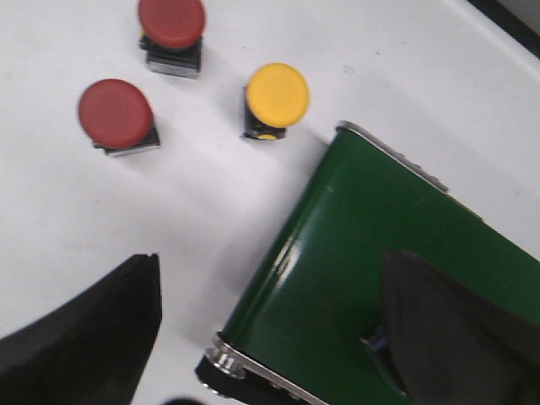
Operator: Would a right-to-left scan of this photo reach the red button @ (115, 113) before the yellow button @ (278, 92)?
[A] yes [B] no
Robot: [B]
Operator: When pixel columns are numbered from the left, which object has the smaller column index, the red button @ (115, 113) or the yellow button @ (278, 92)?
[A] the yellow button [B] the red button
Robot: [B]
